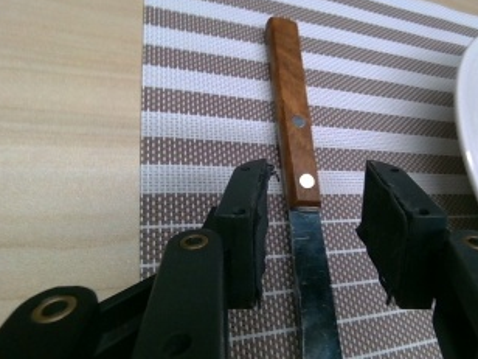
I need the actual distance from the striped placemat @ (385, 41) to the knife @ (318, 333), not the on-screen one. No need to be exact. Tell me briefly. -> My estimate is 18 centimetres.
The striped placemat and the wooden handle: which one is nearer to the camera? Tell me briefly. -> The wooden handle is closer.
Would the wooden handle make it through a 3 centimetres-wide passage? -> yes
